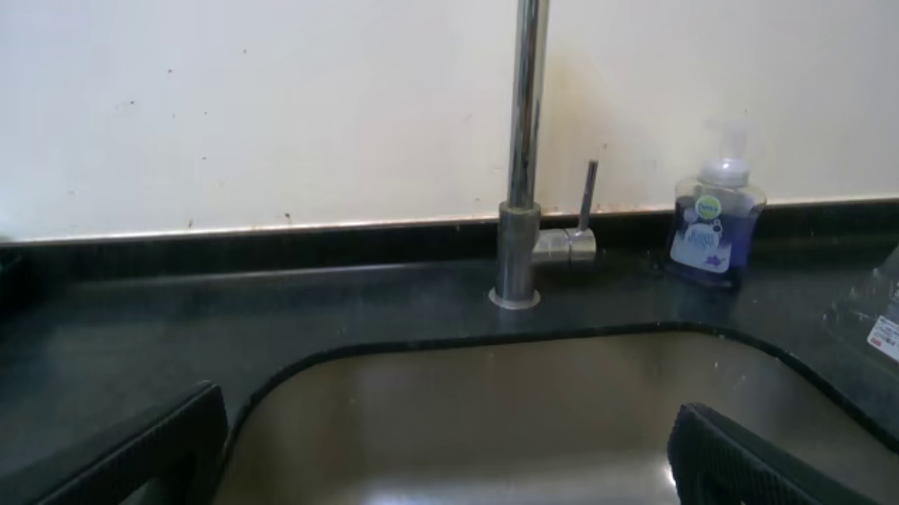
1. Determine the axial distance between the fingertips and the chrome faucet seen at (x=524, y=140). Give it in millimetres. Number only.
288
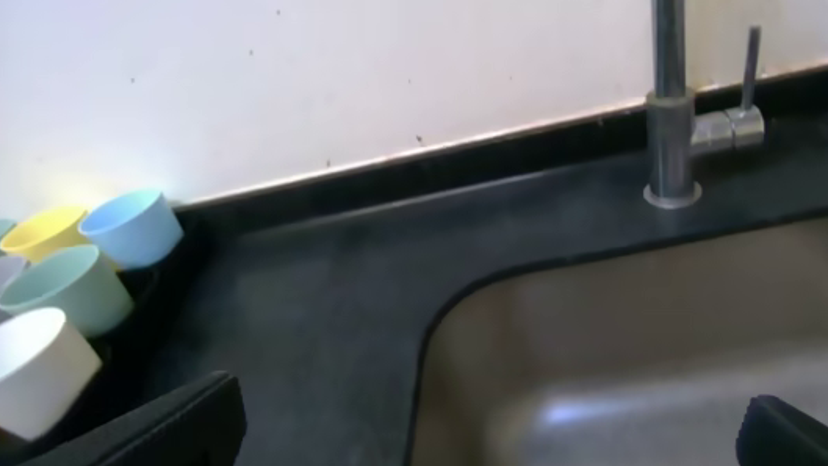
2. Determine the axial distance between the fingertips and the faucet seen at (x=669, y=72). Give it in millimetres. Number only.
306
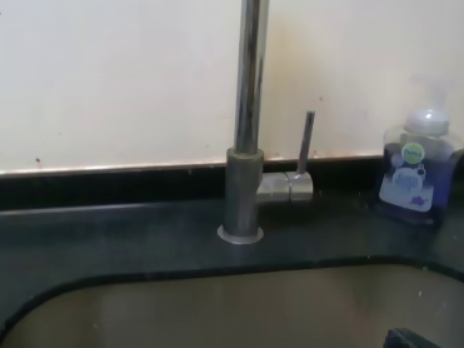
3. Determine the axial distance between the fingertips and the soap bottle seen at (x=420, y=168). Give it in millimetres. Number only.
317
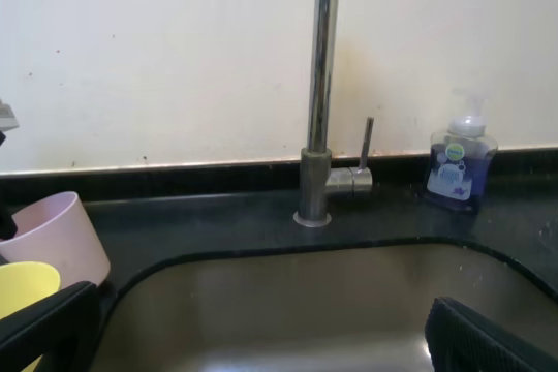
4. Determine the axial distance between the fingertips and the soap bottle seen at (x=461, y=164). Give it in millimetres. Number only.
317
